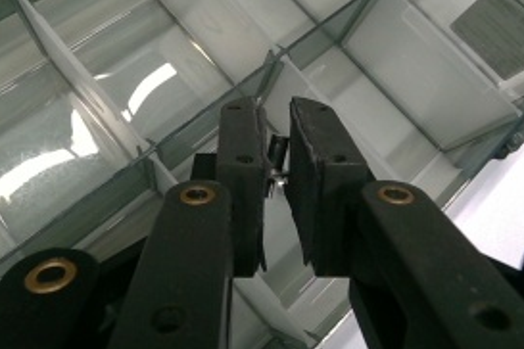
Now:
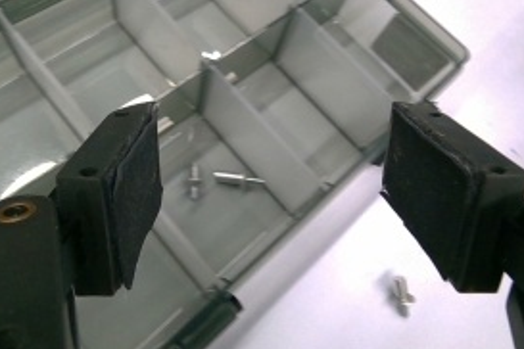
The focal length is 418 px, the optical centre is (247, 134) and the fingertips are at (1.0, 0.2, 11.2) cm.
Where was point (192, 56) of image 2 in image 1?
[256, 41]
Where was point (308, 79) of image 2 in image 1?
[382, 67]
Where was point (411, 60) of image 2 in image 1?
[505, 43]
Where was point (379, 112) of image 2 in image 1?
[477, 110]
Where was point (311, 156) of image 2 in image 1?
[388, 157]
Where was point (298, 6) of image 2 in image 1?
out of view
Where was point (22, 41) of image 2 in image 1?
[44, 24]
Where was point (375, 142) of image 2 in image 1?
[457, 142]
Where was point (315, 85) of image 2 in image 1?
[391, 74]
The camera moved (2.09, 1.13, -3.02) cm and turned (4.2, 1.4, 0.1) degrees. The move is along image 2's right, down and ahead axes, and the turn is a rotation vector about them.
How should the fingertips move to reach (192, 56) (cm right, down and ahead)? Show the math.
Same point in image 1: (256, 41)
Lens distortion: small
Corrected for the turn = (256, 41) rotated by (-4.2, -1.4, -0.1) degrees = (246, 73)
Parallax in x = 246 - 192 = 54 px
Pixels from centre = 246 - 247 = -1 px
Depth = (focal length * move right - pixels from centre * move ahead) / parallax = (418 * 2.09 - (-1) * (-3.02)) / 54 = (873.62 - 3.02) / 54 = 870.6 / 54 = 16.1 cm
Right of the camera = (x - centre x) * depth / focal length = (192 - 247) * 16.1 / 418 = -2.1 cm
Down from the camera = (y - centre y) * depth / focal length = (56 - 134) * 16.1 / 418 = -3.0 cm
From the fingertips = (right, down, depth) - fingertips = (-2.1, -3.0, 16.1) - (1.0, 0.2, 11.2) = (-3.1, -3.2, 4.9) cm
Between the fingers? no
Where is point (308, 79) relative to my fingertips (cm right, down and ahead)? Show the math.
Same point in image 1: (382, 67)
Lens distortion: small
Corrected for the turn = (382, 67) rotated by (-4.2, -1.4, -0.1) degrees = (370, 98)
Parallax in x = 370 - 308 = 62 px
Pixels from centre = 370 - 247 = 123 px
Depth = (focal length * move right - pixels from centre * move ahead) / parallax = (418 * 2.09 - 123 * (-3.02)) / 62 = (873.62 - (-371.46)) / 62 = 1245.08 / 62 = 20.1 cm
Right of the camera = (x - centre x) * depth / focal length = (308 - 247) * 20.1 / 418 = 2.9 cm
Down from the camera = (y - centre y) * depth / focal length = (79 - 134) * 20.1 / 418 = -2.6 cm
From the fingertips = (right, down, depth) - fingertips = (2.9, -2.6, 20.1) - (1.0, 0.2, 11.2) = (1.9, -2.8, 8.9) cm
Between the fingers? no
